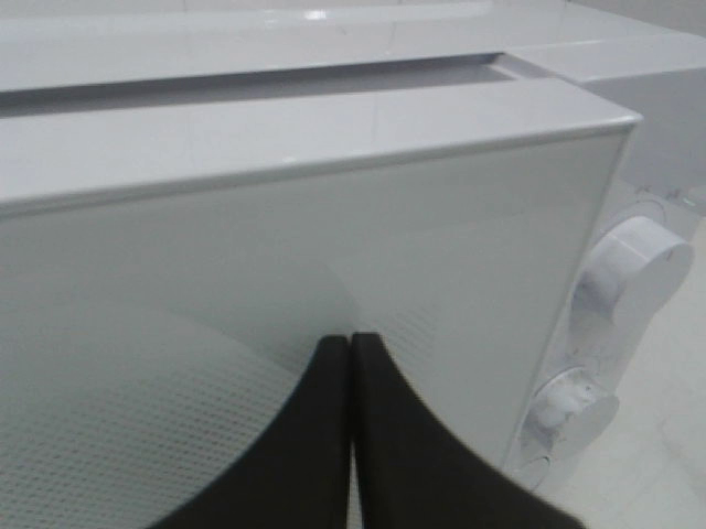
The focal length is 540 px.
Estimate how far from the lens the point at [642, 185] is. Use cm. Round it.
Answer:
18cm
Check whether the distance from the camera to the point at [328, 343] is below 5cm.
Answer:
no
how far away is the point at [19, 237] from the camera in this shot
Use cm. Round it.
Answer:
8cm
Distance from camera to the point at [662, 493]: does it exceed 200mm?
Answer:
yes
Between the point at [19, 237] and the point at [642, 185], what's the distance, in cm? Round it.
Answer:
18cm
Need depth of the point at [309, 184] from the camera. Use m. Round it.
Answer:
0.10m
